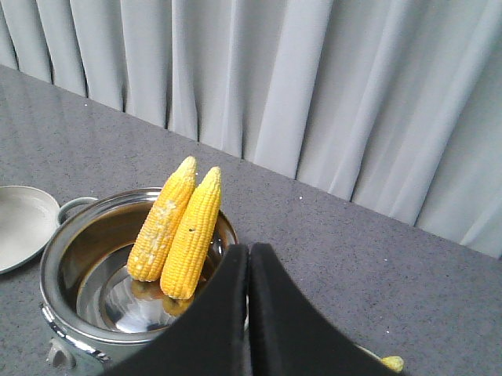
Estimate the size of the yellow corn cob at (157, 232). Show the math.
Actual span: about 17.7 cm
Edge pixels: (139, 279), (187, 158)
Span in pixels = sqrt((187 - 139)^2 + (279 - 158)^2) = 130 px
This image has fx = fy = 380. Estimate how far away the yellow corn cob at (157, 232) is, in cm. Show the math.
Distance from the camera = focal length * actual span / span in pixels = 380 * 17.7 / 130 = 51.7 cm
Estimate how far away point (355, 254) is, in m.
0.683
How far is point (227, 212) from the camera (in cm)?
73.4
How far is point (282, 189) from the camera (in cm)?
80.4
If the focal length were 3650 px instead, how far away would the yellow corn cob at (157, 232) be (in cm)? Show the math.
Distance from the camera = focal length * actual span / span in pixels = 3650 * 17.7 / 130 = 497.0 cm
